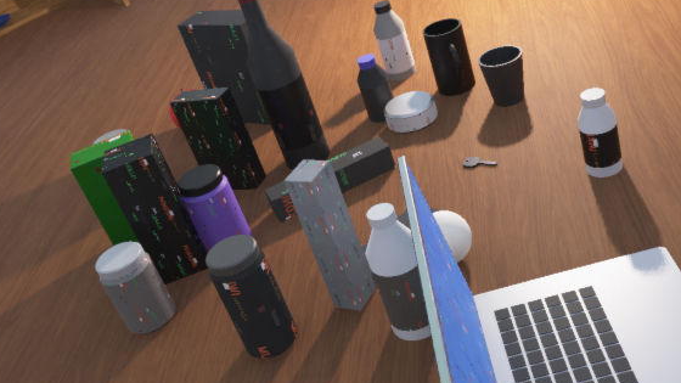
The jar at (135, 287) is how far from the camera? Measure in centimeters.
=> 106.3cm
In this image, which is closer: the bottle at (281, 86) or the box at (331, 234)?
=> the box
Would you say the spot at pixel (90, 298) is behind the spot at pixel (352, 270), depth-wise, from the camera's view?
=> yes
